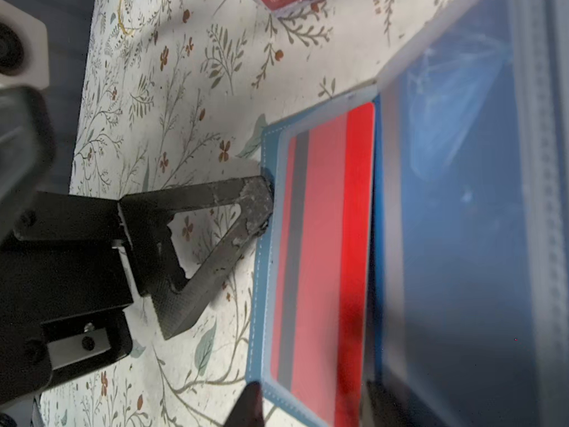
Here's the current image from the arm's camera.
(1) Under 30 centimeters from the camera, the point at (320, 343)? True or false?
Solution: true
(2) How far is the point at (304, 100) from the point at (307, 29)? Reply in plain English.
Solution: Going straight from the point at (304, 100) to the point at (307, 29) covers 29 millimeters.
